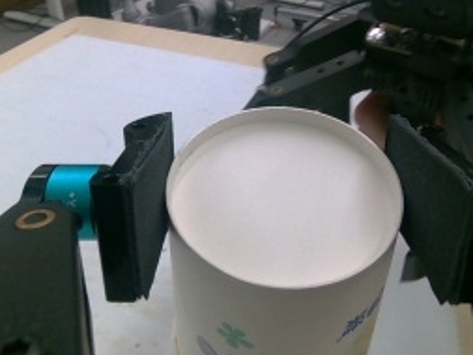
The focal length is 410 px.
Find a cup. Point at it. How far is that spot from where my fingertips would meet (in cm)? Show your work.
Where the fingertips would meet: pixel (277, 166), depth ≈ 11.4 cm
Cup: pixel (281, 197), depth ≈ 9.1 cm
Forward = object depth - fingertip depth = 9.1 - 11.4 = -2.3 cm
Right of the fingertips ≈ -0.1 cm
Down from the fingertips ≈ 0.5 cm
Total distance = √(forward² + right² + down²) = √((-2.3)² + (-0.1)² + 0.5²) = 2.4 cm
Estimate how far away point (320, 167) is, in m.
0.097
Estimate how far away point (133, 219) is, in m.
0.075
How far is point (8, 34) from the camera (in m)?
2.098
